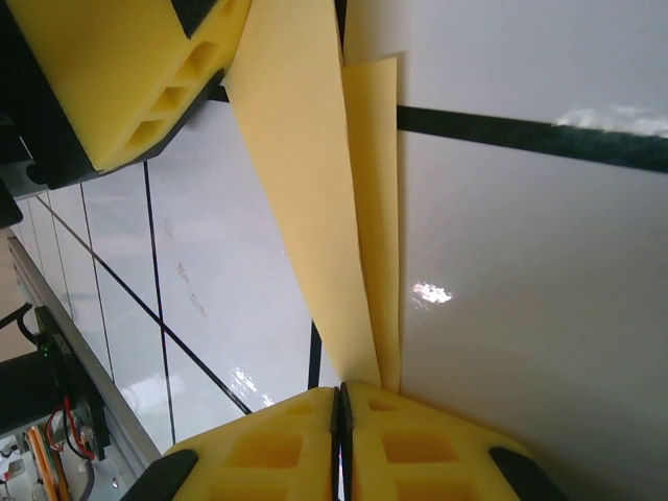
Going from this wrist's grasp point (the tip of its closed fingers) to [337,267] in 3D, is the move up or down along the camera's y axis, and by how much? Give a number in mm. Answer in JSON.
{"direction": "up", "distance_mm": 32}

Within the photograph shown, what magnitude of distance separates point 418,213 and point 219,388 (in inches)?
4.48

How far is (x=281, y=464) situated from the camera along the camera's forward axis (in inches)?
2.81

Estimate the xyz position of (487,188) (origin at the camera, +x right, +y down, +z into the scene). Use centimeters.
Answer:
(2.3, -1.0, 6.2)

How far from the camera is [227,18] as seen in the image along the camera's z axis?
0.266 feet

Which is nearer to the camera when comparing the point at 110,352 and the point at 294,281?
the point at 294,281

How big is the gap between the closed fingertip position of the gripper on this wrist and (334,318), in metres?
0.020

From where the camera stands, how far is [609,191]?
51mm

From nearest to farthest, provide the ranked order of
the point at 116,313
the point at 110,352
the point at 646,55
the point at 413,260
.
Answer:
the point at 646,55 → the point at 413,260 → the point at 116,313 → the point at 110,352

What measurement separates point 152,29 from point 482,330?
0.083m

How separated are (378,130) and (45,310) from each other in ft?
1.619

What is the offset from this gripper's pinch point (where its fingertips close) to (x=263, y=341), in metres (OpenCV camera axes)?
(-0.023, -0.009, 0.029)

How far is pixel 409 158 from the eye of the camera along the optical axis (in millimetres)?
71

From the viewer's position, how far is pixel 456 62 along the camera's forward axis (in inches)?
2.41

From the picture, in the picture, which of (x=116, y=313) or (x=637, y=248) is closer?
(x=637, y=248)

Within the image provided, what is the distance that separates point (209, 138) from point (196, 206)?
25 millimetres

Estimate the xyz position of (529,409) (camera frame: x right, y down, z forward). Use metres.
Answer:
(0.031, 0.025, 0.065)

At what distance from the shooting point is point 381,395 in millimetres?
82

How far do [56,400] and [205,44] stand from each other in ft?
1.335

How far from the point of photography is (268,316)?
116 mm

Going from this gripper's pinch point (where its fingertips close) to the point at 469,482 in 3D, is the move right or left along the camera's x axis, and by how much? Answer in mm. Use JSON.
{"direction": "right", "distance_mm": 16}

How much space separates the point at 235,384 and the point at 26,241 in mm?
444

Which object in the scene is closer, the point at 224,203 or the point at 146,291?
the point at 224,203

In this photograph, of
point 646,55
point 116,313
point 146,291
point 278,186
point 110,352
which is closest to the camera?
point 646,55

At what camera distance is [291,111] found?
3.42 inches

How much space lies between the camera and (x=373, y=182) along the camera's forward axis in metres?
0.077

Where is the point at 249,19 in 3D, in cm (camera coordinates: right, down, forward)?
(-1.8, -5.0, 8.6)
